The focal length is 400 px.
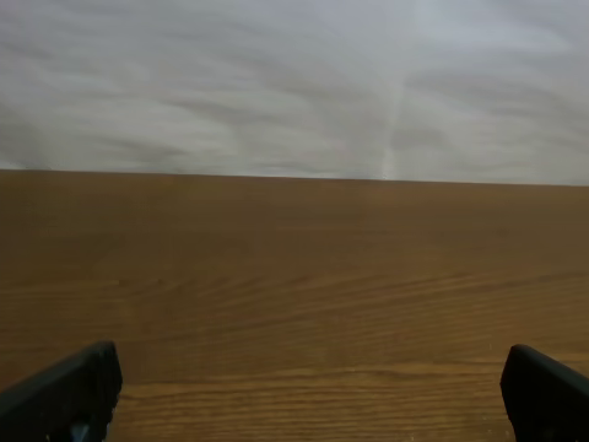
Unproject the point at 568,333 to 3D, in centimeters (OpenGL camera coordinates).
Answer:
(27.1, -11.1, -38.1)

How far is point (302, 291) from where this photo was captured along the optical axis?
40.4 cm

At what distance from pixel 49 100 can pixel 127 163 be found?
12.9 cm

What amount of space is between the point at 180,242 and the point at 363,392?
0.267 meters

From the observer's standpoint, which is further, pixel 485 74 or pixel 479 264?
pixel 485 74

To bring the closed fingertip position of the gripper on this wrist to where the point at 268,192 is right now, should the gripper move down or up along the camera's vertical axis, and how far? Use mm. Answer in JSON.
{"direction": "up", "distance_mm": 79}

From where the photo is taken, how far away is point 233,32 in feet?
1.782

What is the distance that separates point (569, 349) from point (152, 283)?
405mm

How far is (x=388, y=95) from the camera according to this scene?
612 mm

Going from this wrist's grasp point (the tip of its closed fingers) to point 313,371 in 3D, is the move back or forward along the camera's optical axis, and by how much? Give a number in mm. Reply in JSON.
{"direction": "forward", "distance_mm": 222}

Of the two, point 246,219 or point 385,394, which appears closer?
point 385,394

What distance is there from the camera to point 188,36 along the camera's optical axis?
1.771 feet

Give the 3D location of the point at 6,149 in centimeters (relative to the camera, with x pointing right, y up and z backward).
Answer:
(-41.6, 10.4, -58.4)

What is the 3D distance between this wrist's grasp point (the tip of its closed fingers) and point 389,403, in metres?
0.235

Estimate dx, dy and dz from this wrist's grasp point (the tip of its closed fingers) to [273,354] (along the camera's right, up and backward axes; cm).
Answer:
(-2.1, -7.5, -23.4)

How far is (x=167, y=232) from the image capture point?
48.1 centimetres

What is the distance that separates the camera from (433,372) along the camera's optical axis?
326mm

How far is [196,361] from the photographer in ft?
1.046

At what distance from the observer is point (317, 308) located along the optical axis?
0.385 metres

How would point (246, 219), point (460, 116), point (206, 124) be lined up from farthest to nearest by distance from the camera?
point (460, 116) > point (206, 124) > point (246, 219)

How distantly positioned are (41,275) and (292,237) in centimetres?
26.8

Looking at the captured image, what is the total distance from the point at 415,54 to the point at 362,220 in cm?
26.3

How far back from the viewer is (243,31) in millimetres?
545

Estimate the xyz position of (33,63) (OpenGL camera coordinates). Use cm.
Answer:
(-34.4, 20.8, -53.3)

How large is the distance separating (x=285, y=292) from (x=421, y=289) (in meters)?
0.147

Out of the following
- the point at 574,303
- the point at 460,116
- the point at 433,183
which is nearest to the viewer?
the point at 574,303

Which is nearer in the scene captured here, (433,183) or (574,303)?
(574,303)
